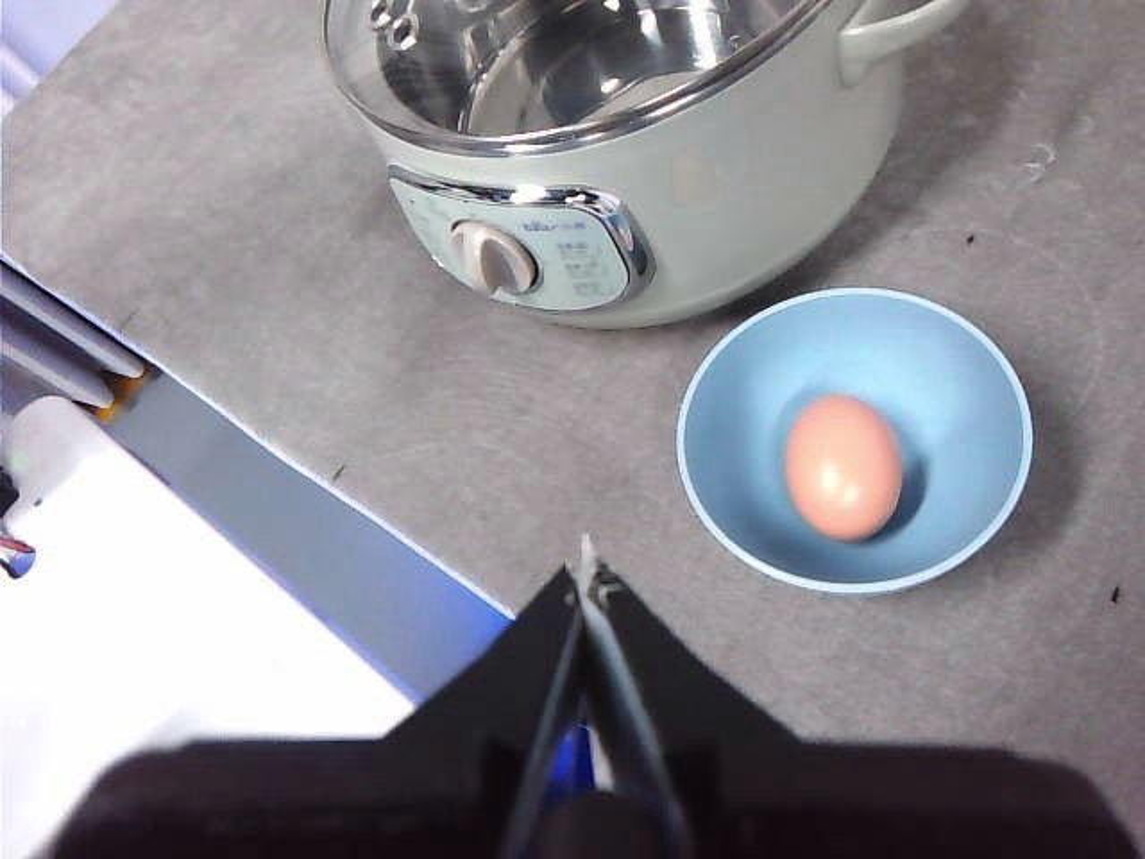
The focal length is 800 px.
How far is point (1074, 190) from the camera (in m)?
0.365
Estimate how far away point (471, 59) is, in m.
0.403
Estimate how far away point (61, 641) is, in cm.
42.8
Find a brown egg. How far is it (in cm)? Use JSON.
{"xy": [843, 467], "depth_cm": 30.2}
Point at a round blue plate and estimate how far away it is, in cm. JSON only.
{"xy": [975, 367], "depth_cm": 29.5}
